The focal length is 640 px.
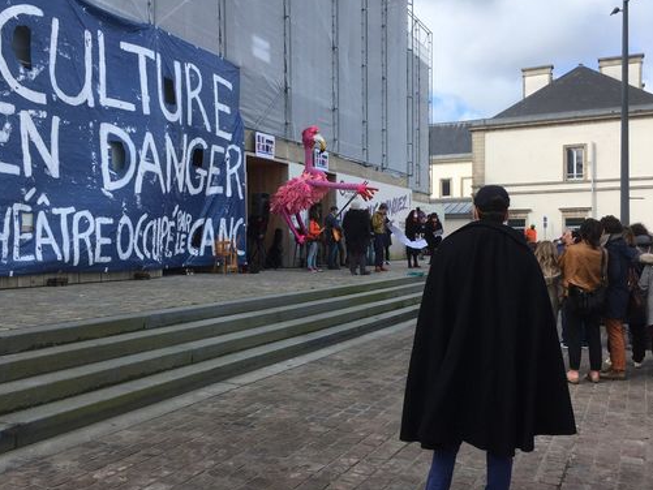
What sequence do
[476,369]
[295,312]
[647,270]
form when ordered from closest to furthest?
1. [476,369]
2. [647,270]
3. [295,312]

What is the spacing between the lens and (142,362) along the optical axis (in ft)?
19.5

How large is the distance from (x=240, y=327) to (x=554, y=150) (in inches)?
1711

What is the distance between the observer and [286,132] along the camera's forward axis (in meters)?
17.9

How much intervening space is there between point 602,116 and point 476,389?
4689 cm

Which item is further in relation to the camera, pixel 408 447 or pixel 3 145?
pixel 3 145

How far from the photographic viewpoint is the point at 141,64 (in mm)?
11998

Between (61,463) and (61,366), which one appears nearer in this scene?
(61,463)

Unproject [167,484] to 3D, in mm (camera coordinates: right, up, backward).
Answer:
(-962, -1447, -3854)

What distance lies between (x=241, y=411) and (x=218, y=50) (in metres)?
11.4

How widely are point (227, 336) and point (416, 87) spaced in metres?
23.6

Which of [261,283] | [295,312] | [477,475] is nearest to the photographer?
[477,475]

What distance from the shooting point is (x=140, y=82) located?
11927mm

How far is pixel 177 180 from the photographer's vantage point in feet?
42.4

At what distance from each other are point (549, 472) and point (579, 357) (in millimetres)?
3029

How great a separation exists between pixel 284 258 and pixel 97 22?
8.62 meters

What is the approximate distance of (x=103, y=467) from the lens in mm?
4102

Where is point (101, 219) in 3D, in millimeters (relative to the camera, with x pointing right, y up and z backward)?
(-3884, 438, -10964)

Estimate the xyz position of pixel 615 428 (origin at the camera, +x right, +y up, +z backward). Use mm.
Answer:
(2344, -1484, -5180)

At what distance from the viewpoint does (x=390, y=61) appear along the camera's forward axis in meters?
25.1

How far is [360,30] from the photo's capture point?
2251 cm

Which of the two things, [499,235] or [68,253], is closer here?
[499,235]

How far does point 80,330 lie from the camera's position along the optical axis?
5.93 meters
